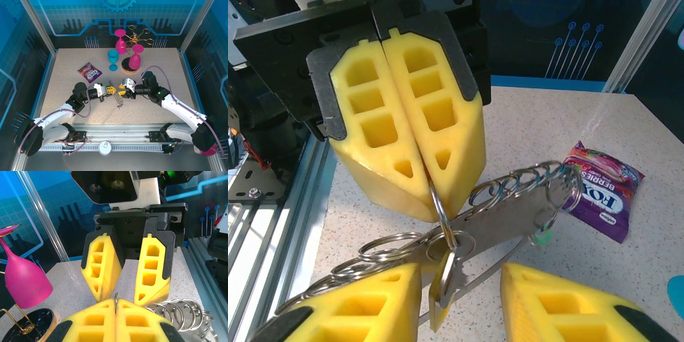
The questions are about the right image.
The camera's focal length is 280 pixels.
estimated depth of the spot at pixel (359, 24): 110 mm.
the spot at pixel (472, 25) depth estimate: 134 mm.
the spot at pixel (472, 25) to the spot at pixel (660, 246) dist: 435 mm.
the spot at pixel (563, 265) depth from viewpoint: 363 mm.
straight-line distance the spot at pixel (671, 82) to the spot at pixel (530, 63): 323 mm.
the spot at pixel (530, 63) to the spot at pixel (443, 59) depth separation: 621 mm.
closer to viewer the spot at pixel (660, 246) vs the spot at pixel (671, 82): The spot at pixel (660, 246).
